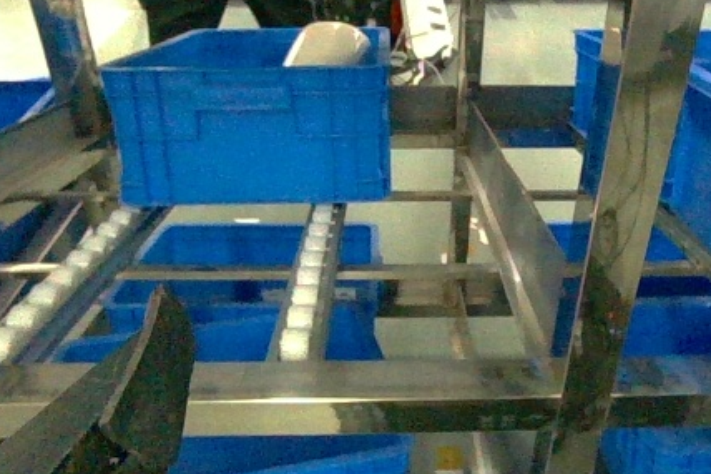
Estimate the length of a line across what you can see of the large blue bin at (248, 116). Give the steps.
Actual size ≈ 30.4 cm
Endpoints: (114, 119), (388, 113)
Size in the image = sqrt((388 - 114)^2 + (119 - 113)^2) = 274 px
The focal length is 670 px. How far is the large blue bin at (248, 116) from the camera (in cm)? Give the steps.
Distance = focal length * actual size / size in the image = 670 * 30.4 / 274 = 74.3 cm
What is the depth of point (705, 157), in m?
0.673
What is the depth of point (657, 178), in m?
0.389
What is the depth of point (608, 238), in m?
0.410
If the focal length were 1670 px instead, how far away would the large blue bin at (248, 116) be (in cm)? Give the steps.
Distance = focal length * actual size / size in the image = 1670 * 30.4 / 274 = 185.3 cm
